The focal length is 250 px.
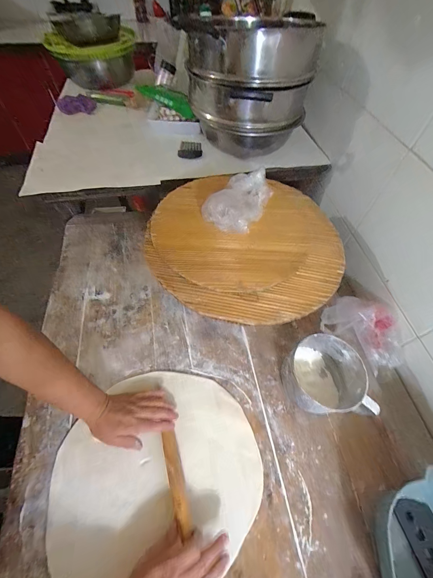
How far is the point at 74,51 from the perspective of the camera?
0.796 meters

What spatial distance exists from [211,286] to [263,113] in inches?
20.51

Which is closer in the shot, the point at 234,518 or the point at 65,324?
the point at 234,518

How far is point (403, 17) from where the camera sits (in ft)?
2.070

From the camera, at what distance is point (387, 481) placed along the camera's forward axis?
1.500ft

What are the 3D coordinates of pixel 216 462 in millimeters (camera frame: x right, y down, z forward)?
(0, 330, 471)

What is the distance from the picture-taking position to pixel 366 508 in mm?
439

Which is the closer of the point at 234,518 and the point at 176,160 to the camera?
the point at 234,518

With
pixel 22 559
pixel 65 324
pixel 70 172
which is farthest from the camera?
pixel 70 172

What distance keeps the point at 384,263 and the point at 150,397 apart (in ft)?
2.158

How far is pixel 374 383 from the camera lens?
0.563 metres

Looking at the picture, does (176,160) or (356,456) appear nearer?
(356,456)

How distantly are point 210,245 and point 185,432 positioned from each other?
0.385 metres

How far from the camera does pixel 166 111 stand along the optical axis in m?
0.836

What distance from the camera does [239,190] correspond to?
587mm

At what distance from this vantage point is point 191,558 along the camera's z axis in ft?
1.140

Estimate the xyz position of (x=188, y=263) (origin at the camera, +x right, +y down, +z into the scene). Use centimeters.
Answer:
(-5.8, -5.3, 50.8)

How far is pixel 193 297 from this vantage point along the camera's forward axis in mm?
471

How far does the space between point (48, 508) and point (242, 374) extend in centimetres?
41.1

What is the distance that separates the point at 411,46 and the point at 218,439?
111.5 cm

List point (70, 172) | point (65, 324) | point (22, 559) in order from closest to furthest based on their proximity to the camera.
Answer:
point (22, 559) → point (65, 324) → point (70, 172)

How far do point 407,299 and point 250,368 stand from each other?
1.352 feet

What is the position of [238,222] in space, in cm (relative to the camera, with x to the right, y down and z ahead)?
(4.7, -14.6, 54.0)
